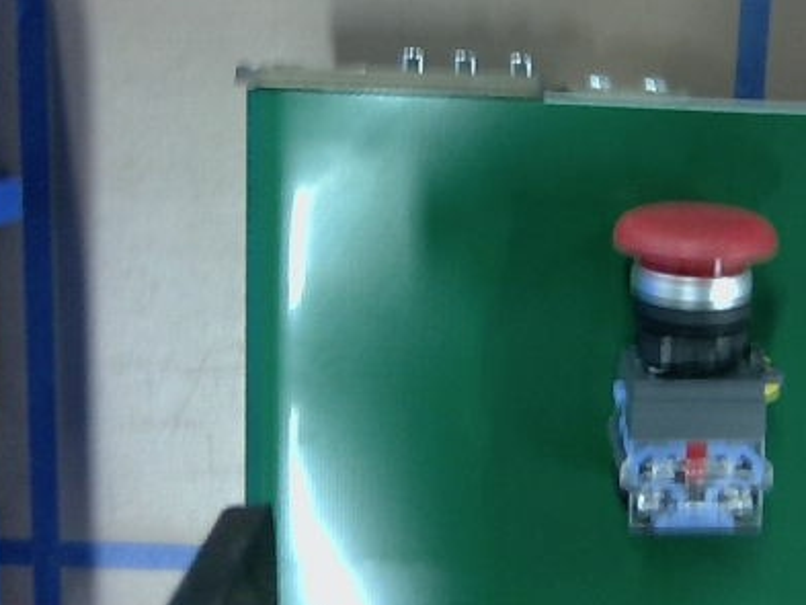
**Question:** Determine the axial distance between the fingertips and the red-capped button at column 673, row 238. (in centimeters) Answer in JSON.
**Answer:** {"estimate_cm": 8.6}

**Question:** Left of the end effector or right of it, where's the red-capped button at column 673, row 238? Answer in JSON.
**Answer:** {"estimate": "right"}

